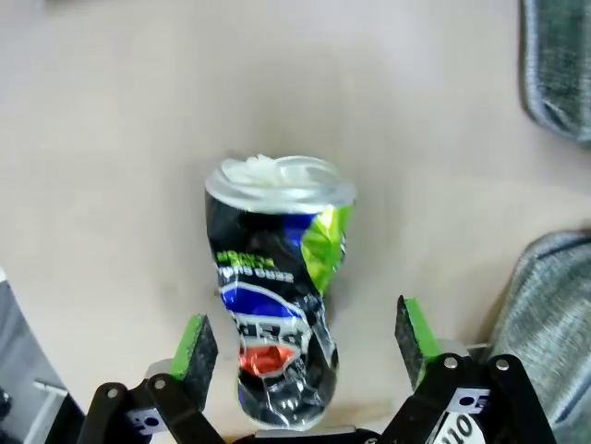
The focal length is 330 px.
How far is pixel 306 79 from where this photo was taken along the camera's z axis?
5.26 inches

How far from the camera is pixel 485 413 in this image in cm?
8.3

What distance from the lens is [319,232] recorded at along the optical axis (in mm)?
112

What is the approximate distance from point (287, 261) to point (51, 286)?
185 mm

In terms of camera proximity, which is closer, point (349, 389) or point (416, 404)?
point (416, 404)

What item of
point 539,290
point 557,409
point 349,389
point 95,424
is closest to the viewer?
point 95,424

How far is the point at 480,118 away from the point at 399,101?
0.042 metres

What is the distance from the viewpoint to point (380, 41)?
0.411ft

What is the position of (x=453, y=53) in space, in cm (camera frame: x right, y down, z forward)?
(7.1, -7.8, 12.5)

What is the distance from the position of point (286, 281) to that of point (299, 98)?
7.7cm

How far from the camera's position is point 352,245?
0.549 ft

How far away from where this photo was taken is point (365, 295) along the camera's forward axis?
0.593ft

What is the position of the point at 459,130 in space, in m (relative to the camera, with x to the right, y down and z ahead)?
(0.077, -0.045, 0.140)

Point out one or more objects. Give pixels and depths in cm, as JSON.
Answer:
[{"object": "crushed black can", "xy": [277, 288], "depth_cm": 12.2}]

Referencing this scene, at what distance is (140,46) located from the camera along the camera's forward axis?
4.97 inches

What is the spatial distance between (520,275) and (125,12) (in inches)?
9.97

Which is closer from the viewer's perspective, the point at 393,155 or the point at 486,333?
the point at 393,155

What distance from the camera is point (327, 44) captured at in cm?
12.7
